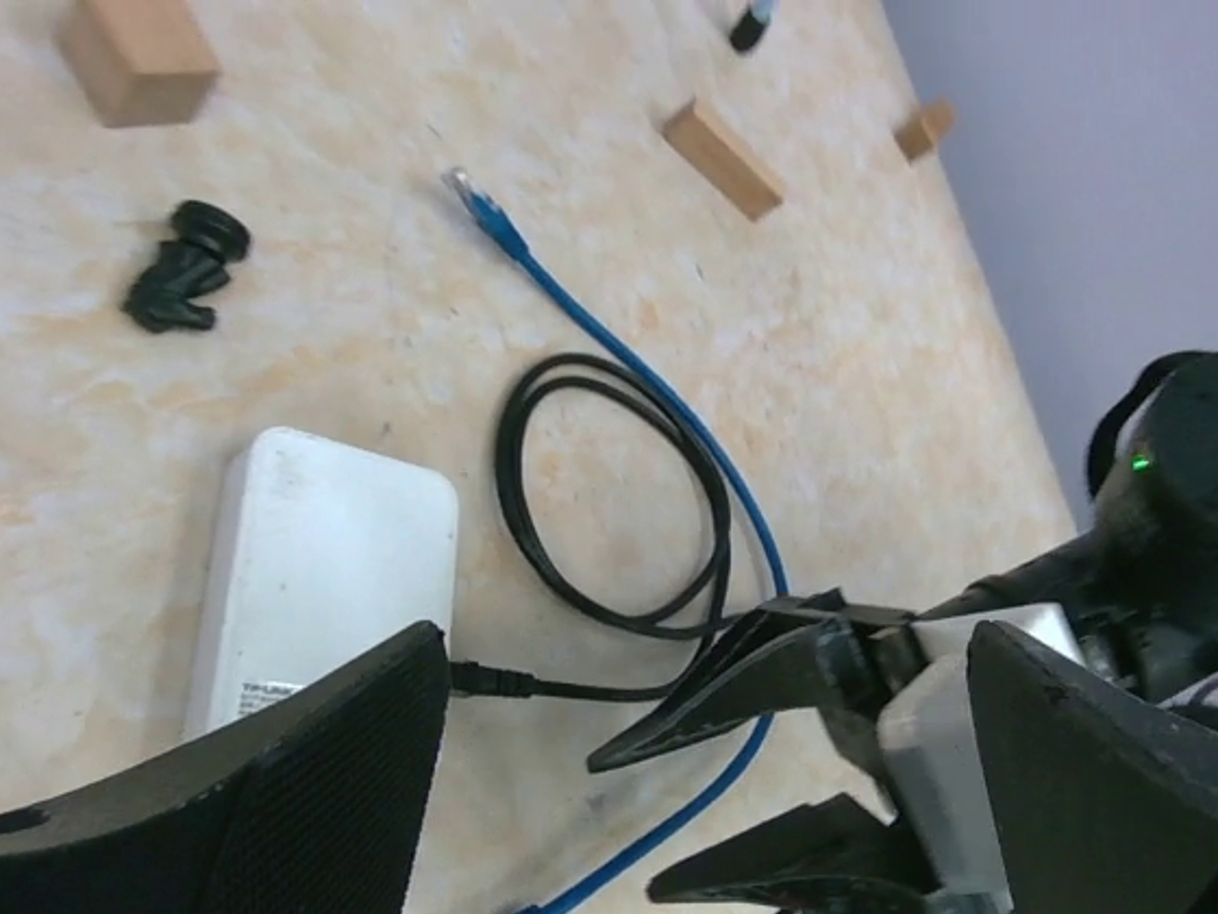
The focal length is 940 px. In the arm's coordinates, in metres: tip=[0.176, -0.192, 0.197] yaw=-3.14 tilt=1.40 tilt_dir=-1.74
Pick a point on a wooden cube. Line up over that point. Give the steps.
Wooden cube: at (133, 44)
Going straight down, the gripper lands at: (256, 794)
Gap right in the image ≈ -0.094 m
Gap up in the image ≈ 0.200 m
Image right, in the arm's axes = (cos(yaw), sin(yaw)) = (cos(-3.14), sin(-3.14)) = (-1.000, -0.002)
Image up, in the arm's axes = (-sin(yaw), cos(yaw)) = (0.002, -1.000)
Move = gap right · image right + gap up · image up = -0.094 · (-1.000, -0.002) + 0.200 · (0.002, -1.000) = (0.094, -0.200) m
Target = tip + move = (0.176, -0.192) + (0.094, -0.200) = (0.270, -0.392) m
Length of the move = √(0.094² + (-0.200)²) = 0.221 m
Lined up before moving (within 0.02 m)? 0.221 ≥ 0.02, so no
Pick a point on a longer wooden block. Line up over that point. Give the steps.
Longer wooden block: at (697, 131)
Going straight down, the gripper lands at: (256, 794)
Gap right in the image ≈ 0.147 m
Gap up in the image ≈ 0.365 m
Image right, in the arm's axes = (cos(yaw), sin(yaw)) = (cos(-3.14), sin(-3.14)) = (-1.000, -0.002)
Image up, in the arm's axes = (-sin(yaw), cos(yaw)) = (0.002, -1.000)
Move = gap right · image right + gap up · image up = 0.147 · (-1.000, -0.002) + 0.365 · (0.002, -1.000) = (-0.146, -0.365) m
Target = tip + move = (0.176, -0.192) + (-0.146, -0.365) = (0.030, -0.557) m
Length of the move = √((-0.146)² + (-0.365)²) = 0.393 m
Lined up before moving (within 0.02 m)? 0.393 ≥ 0.02, so no
